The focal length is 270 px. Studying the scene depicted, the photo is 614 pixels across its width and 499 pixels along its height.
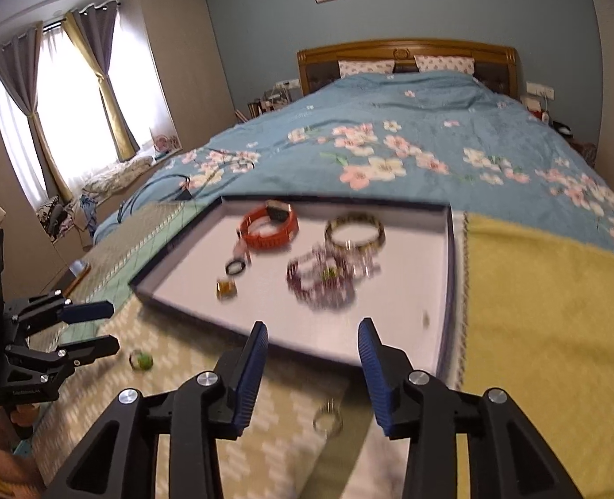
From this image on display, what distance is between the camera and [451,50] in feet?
4.482

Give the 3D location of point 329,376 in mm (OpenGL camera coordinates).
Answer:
(15, -85, -168)

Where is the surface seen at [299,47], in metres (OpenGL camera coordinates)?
(-0.071, 1.825, -1.954)

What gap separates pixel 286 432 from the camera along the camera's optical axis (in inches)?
5.59

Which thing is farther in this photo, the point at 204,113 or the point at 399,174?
the point at 204,113

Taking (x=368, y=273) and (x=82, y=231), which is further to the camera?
(x=82, y=231)

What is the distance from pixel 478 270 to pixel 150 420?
9.99 inches

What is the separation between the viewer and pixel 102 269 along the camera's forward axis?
34.7 centimetres

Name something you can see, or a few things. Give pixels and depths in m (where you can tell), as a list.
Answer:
- bed (399, 132): 0.759 m
- thin metal ring (328, 418)

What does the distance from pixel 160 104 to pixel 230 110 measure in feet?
2.819

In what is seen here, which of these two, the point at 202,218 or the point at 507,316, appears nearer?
the point at 507,316

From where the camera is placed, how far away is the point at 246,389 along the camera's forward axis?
0.079 metres

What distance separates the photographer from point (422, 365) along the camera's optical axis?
0.158 m

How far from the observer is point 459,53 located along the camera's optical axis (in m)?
1.342

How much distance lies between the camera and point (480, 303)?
0.604 ft

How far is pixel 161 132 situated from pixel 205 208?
256.2 cm

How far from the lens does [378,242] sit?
0.257 m

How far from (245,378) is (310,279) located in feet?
0.546
